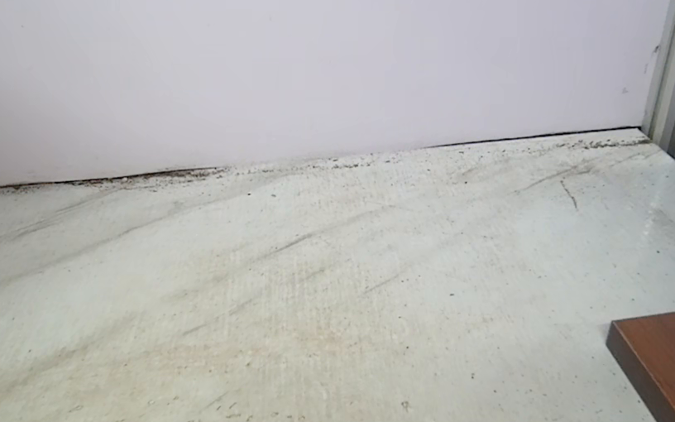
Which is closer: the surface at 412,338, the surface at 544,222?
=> The surface at 412,338
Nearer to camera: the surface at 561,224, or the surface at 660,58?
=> The surface at 561,224
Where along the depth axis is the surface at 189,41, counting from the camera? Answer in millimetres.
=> 422 millimetres
